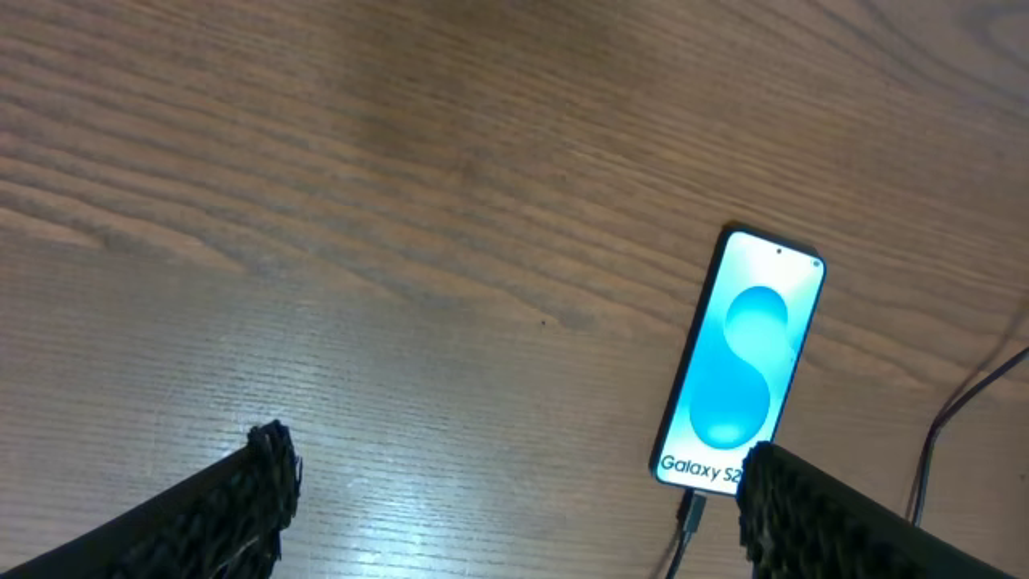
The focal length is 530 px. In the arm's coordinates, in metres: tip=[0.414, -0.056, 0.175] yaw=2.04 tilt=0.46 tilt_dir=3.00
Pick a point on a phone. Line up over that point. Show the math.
Phone: at (766, 272)
Where the gripper would land: (417, 326)
Gap right in the image ~ 0.204 m
Gap up in the image ~ 0.028 m
Image right, in the arm's axes = (cos(yaw), sin(yaw)) = (cos(2.04), sin(2.04)) = (-0.452, 0.892)
Image up, in the arm's axes = (-sin(yaw), cos(yaw)) = (-0.892, -0.452)
Move = gap right * image right + gap up * image up = 0.204 * (-0.452, 0.892) + 0.028 * (-0.892, -0.452) = (-0.117, 0.169) m
Goal = tip + move = (0.414, -0.056) + (-0.117, 0.169) = (0.297, 0.113) m
Length of the move = sqrt((-0.117)**2 + 0.169**2) = 0.206 m
Lined up to begin with (within 0.02 m)? 0.206 >= 0.02, so no
